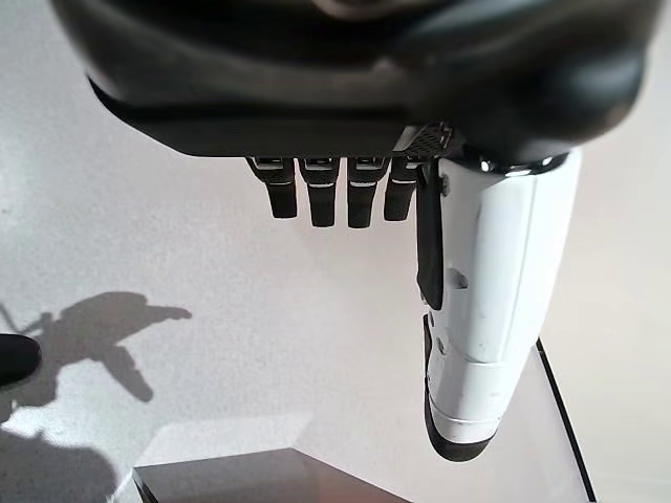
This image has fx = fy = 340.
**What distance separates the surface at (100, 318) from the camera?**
0.528 m

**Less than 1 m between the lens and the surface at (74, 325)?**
yes

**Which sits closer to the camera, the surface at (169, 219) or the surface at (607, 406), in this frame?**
the surface at (169, 219)

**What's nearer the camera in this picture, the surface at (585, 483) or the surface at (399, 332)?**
the surface at (399, 332)

